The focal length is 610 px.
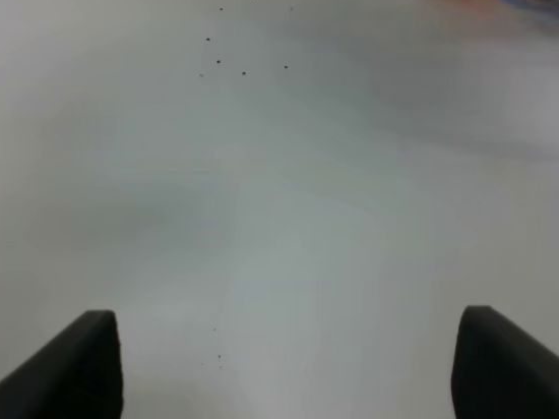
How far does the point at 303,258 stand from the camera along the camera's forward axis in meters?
0.429

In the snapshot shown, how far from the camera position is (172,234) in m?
0.429

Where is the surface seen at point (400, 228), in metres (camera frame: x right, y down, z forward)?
(0.087, 0.013, 0.441)

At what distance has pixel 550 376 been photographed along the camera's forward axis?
93 millimetres

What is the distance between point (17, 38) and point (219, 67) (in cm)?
15.3

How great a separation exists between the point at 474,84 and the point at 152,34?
0.828 feet

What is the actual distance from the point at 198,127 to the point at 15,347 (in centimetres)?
19.3

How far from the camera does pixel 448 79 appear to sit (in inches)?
19.00

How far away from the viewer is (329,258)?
43.0 cm

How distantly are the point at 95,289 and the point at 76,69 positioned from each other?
168 millimetres

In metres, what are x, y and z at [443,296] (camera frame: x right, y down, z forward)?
(0.112, 0.059, 0.425)

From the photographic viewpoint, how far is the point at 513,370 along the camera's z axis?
0.097 metres

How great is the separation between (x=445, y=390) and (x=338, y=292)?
0.296 feet

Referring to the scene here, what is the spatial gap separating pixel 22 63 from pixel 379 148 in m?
0.274

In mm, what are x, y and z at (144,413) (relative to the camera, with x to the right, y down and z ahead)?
(-83, 125, 382)

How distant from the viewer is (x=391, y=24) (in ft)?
1.624

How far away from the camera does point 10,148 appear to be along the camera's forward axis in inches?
17.30

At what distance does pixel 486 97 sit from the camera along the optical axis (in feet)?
1.574
